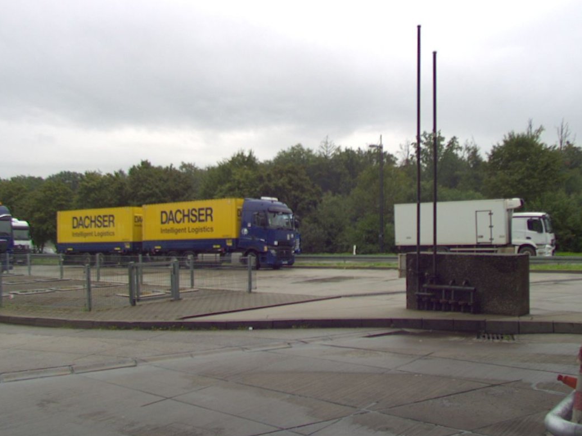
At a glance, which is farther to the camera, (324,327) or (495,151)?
(495,151)

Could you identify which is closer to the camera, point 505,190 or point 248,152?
point 505,190

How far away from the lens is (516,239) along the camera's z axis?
3496 cm

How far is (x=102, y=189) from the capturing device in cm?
6341

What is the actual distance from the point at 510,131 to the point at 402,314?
39.1 m

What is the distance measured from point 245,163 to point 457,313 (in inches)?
1881

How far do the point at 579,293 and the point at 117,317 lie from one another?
40.3 ft

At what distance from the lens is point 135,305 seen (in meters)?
11.8

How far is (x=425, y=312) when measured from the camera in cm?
1028

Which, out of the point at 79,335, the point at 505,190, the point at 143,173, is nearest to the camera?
the point at 79,335

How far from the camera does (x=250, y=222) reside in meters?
31.2

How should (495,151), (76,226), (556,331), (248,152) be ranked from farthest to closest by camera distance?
1. (248,152)
2. (495,151)
3. (76,226)
4. (556,331)

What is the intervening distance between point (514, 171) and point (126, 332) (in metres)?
39.6

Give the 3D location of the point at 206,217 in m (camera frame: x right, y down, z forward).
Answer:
(-4.96, -0.04, 32.93)

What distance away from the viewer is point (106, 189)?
210ft

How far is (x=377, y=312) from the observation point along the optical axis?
10.5 meters

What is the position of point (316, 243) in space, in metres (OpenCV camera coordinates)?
(2.29, 2.22, 50.89)

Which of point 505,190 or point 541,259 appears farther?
point 505,190

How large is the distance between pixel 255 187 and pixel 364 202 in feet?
35.1

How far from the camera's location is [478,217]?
3609 centimetres

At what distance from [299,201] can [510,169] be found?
1904cm

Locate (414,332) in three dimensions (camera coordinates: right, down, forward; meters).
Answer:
(2.04, 1.85, 9.23)

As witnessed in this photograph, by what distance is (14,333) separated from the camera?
32.4ft
